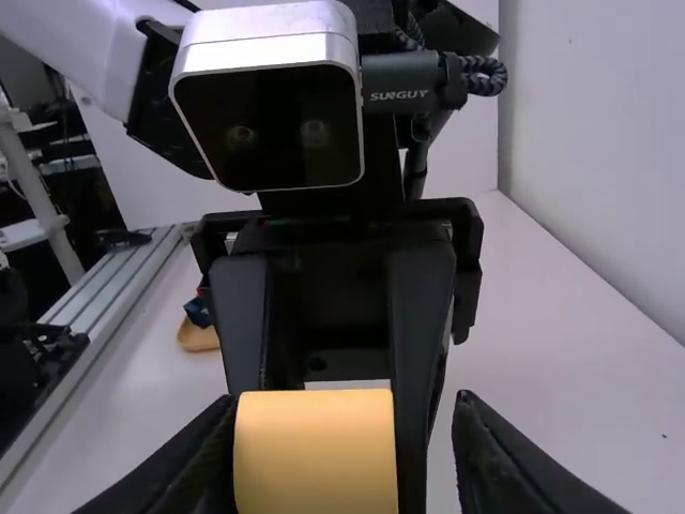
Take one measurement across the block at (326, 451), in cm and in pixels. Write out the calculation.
Physical span ≈ 3.1 cm
Edge pixels: (233, 451), (395, 451)
Span in pixels = 395 - 233 = 162 px
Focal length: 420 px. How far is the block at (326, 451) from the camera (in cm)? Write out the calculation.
Distance = focal length · physical span / span in pixels = 420 · 3.1 / 162 = 8.0 cm
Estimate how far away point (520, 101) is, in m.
0.761
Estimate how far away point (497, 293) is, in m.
0.559
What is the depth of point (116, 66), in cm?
19.4
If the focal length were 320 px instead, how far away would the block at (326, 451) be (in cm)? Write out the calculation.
Distance = focal length · physical span / span in pixels = 320 · 3.1 / 162 = 6.1 cm
